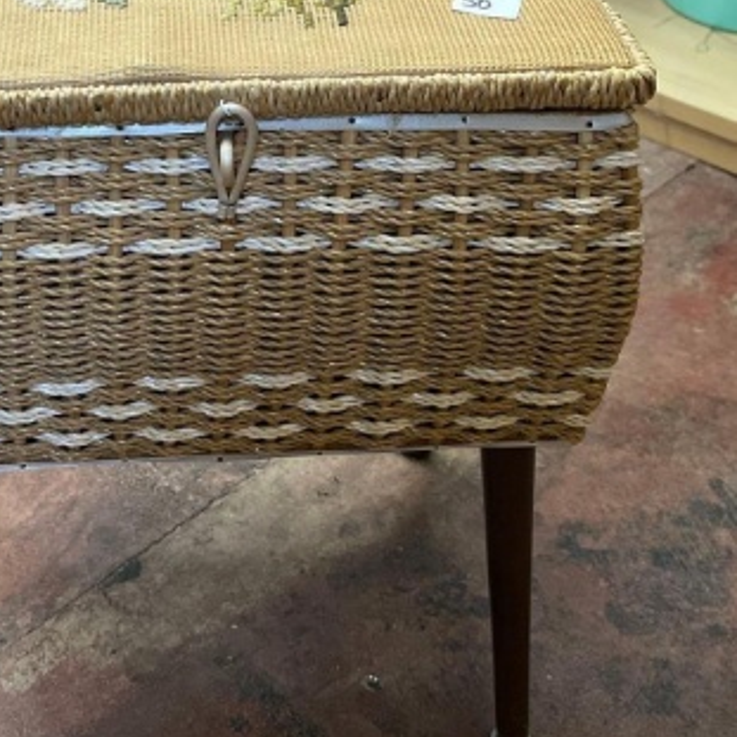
At what distance from the camera does the point at (257, 238) appear?
About 90 centimeters
Work out whether the point at (318, 555) or the wicker sewing basket at (214, 107) is the more distant one.
The point at (318, 555)
For this image, determine the depth of the metal clasp latch at (228, 157).
About 88 centimeters
camera to the point at (731, 489) distance pls
About 121 centimeters
the depth at the point at (723, 382)?
About 128 centimeters
